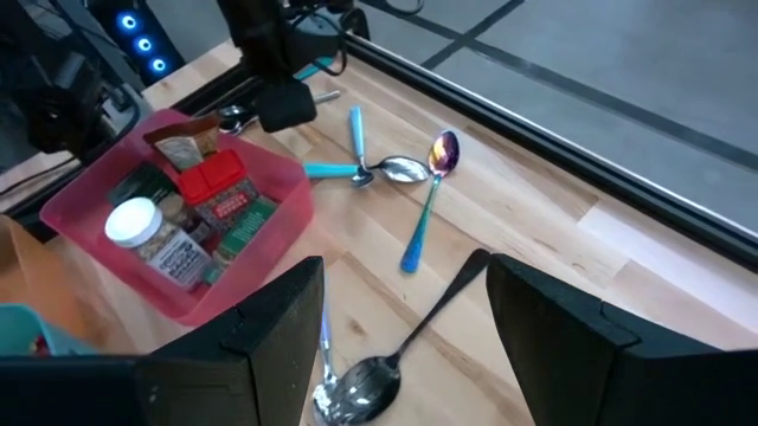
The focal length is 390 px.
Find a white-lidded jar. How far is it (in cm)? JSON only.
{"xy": [134, 221], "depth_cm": 32.7}
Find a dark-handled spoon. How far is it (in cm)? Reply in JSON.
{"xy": [368, 379], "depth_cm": 31.7}
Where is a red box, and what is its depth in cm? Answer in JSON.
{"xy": [211, 181], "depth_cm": 37.6}
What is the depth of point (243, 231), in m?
0.38
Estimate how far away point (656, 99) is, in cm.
158.7
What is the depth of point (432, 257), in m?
0.39
